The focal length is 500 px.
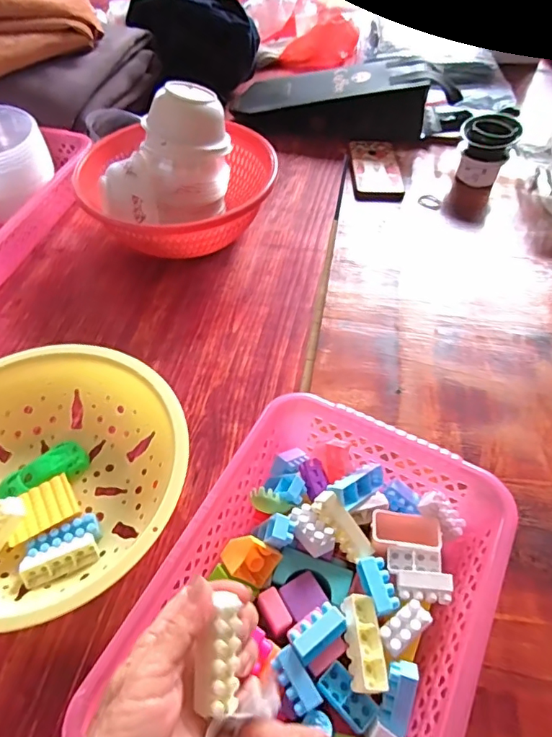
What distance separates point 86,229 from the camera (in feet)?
2.37

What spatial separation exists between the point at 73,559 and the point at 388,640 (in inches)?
10.48

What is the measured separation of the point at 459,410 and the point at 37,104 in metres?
0.77

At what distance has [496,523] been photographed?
0.38 meters

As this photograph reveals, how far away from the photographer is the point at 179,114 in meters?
0.59

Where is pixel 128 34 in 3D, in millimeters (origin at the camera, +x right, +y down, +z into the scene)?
(-243, -551, 817)

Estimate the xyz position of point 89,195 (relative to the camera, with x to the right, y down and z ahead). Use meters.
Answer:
(-0.252, -0.234, 0.671)

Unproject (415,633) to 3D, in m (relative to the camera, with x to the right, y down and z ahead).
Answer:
(0.099, 0.187, 0.351)

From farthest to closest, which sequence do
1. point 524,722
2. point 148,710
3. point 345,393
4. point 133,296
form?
point 133,296 → point 345,393 → point 524,722 → point 148,710

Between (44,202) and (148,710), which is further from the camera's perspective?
(44,202)

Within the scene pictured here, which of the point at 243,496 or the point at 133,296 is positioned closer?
the point at 243,496

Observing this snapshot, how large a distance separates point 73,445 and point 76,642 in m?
0.17

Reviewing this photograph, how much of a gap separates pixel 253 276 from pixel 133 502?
329 mm

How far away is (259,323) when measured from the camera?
0.60 metres

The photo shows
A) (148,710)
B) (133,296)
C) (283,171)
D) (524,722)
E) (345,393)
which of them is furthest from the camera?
(283,171)

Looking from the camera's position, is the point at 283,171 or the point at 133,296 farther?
the point at 283,171

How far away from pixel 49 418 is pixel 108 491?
0.11 metres

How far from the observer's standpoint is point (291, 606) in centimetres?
38.3

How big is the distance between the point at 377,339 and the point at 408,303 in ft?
0.25

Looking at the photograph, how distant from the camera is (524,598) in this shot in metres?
0.41

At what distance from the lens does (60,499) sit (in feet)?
1.50

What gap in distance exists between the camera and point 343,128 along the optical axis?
0.85 metres

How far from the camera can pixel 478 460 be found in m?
0.49
